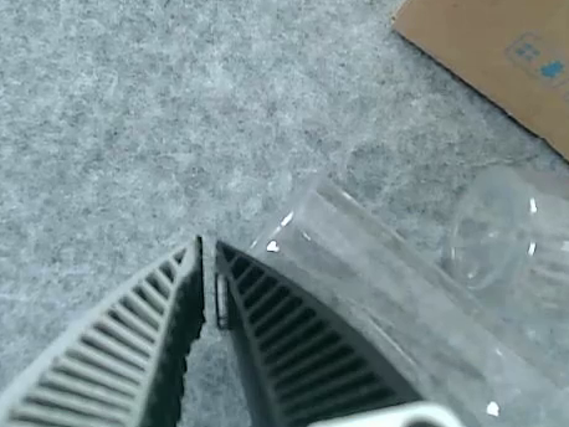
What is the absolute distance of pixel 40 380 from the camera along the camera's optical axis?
0.288ft

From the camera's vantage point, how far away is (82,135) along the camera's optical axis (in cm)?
14.7

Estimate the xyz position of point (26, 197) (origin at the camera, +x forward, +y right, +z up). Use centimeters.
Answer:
(14.1, -6.6, 0.4)

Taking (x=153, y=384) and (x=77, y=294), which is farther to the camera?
(x=77, y=294)

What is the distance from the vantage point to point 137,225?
144 millimetres

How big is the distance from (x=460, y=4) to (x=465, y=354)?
3.62 inches

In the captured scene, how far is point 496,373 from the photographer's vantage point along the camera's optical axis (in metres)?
0.15

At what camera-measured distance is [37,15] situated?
0.15 metres

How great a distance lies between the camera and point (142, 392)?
8.7 cm

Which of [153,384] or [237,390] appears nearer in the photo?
[153,384]

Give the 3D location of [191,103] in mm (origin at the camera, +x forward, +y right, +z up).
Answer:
(154, -26, 31)

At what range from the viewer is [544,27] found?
0.450 ft

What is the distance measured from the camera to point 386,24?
171mm

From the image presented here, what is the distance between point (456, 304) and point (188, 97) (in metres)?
0.09

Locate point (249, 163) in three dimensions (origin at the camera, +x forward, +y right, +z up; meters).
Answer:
(0.153, -0.010, 0.014)

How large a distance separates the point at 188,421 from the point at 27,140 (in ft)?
0.27

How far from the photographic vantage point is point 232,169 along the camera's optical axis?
0.15 m

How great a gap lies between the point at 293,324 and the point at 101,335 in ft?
0.11

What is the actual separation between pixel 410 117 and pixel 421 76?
0.046 ft

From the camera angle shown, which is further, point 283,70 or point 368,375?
point 283,70

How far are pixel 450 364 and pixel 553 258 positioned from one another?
0.04 metres
